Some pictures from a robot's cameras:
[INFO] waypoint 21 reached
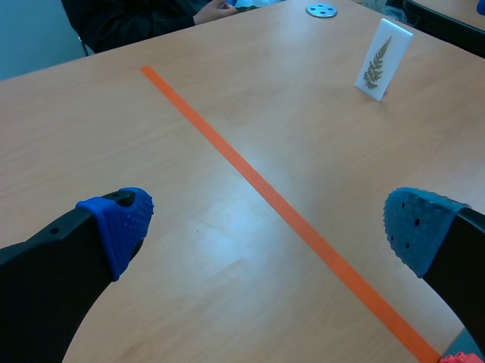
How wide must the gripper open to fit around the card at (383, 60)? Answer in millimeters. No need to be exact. About 55 millimetres.
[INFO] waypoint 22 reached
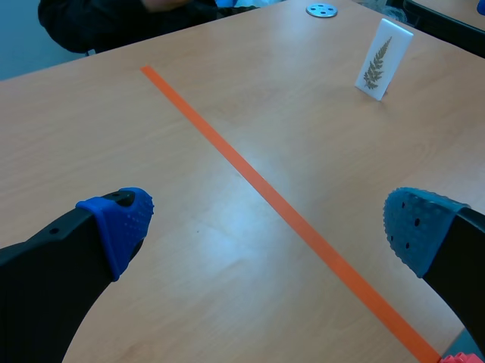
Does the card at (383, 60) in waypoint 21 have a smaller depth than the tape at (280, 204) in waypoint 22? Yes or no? No.
